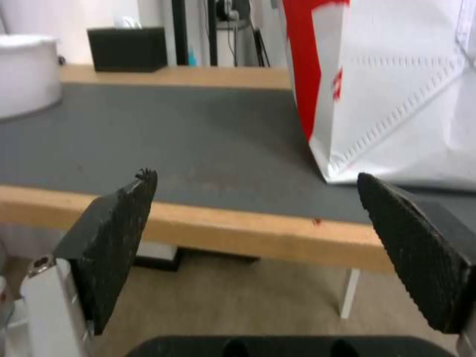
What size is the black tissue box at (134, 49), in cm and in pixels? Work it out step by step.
True size ≈ 23.1 cm
Opposite edges: (91, 50), (166, 49)
Size in the image = √((166 − 91)² + (50 − 49)²) = 75 px
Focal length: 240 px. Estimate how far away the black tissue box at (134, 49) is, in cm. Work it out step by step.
Depth = focal length × true size ÷ size in the image = 240 × 23.1 ÷ 75 = 73.9 cm
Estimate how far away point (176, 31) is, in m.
0.962
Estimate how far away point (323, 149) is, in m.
0.271
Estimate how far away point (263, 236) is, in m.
0.237
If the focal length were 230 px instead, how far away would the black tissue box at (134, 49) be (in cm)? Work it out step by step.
Depth = focal length × true size ÷ size in the image = 230 × 23.1 ÷ 75 = 70.8 cm
